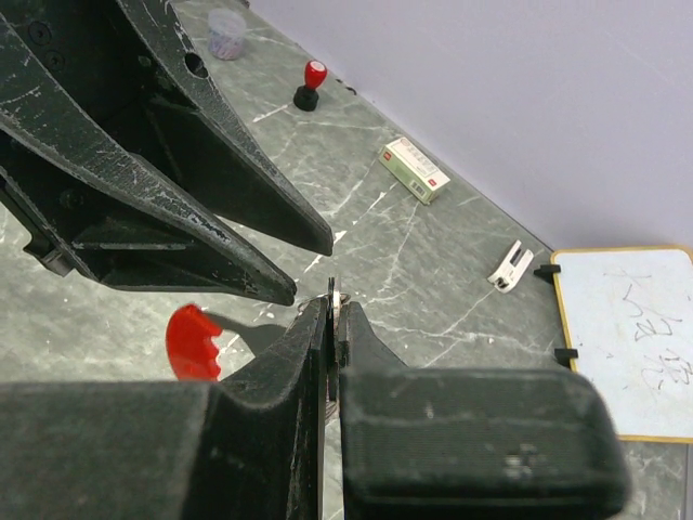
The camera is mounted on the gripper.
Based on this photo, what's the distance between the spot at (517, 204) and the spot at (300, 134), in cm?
~41.0 centimetres
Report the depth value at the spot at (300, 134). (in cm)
~68.0 centimetres
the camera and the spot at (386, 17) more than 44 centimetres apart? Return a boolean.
true
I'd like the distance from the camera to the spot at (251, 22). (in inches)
~31.3 inches
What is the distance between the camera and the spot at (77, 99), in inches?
~5.5 inches
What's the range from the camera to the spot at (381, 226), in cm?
~64.1 centimetres
